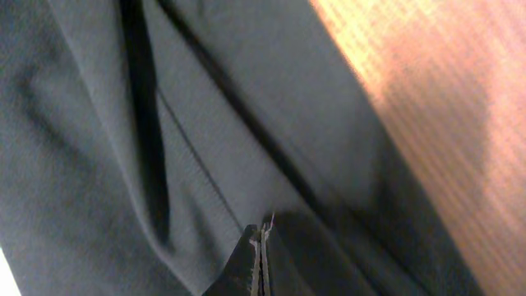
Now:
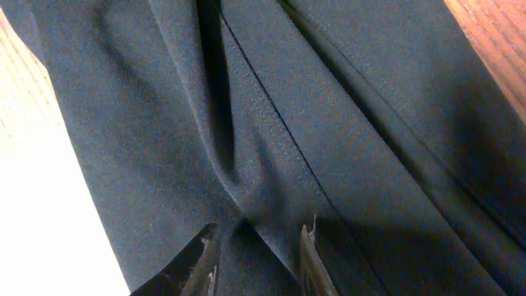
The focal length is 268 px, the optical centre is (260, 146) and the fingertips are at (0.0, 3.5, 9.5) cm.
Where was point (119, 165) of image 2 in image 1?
[46, 240]
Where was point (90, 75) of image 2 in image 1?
[13, 147]
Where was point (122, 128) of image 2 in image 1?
[50, 202]
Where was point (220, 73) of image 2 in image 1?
[154, 141]
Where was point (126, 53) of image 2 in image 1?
[56, 119]
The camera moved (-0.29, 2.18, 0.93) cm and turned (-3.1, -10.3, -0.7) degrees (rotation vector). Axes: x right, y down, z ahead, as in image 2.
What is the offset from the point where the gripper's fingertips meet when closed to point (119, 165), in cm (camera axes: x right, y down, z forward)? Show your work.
In image 1: (46, 240)
Lens distortion: small
Corrected for the turn = (46, 240) rotated by (3.1, 10.3, 0.7) degrees = (117, 213)
Disparity in y = 213 - 165 = 48 px
Pixels from centre = 213 - 146 = 67 px
Depth = (focal length * move down - pixels from centre * move ahead) / disparity = (268 * 2.18 - 67 * 0.93) / 48 = (584.24 - 62.31) / 48 = 521.93 / 48 = 10.9 cm
Right of the camera = (x - centre x) * depth / focal length = (119 - 260) * 10.9 / 268 = -5.7 cm
Down from the camera = (y - centre y) * depth / focal length = (165 - 146) * 10.9 / 268 = 0.8 cm
Offset = (right, down, depth) - fingertips = (-5.7, 0.8, 10.9) - (0.0, 3.5, 9.5) = (-5.7, -2.7, 1.4) cm
Between the fingers? no
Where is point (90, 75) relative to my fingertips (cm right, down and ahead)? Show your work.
In image 1: (13, 147)
Lens distortion: small
Corrected for the turn = (13, 147) rotated by (3.1, 10.3, 0.7) degrees = (90, 131)
Disparity in y = 131 - 75 = 56 px
Pixels from centre = 131 - 146 = -15 px
Depth = (focal length * move down - pixels from centre * move ahead) / disparity = (268 * 2.18 - (-15) * 0.93) / 56 = (584.24 - (-13.95)) / 56 = 598.19 / 56 = 10.7 cm
Right of the camera = (x - centre x) * depth / focal length = (90 - 260) * 10.7 / 268 = -6.8 cm
Down from the camera = (y - centre y) * depth / focal length = (75 - 146) * 10.7 / 268 = -2.8 cm
Offset = (right, down, depth) - fingertips = (-6.8, -2.8, 10.7) - (0.0, 3.5, 9.5) = (-6.8, -6.3, 1.2) cm
Between the fingers? no
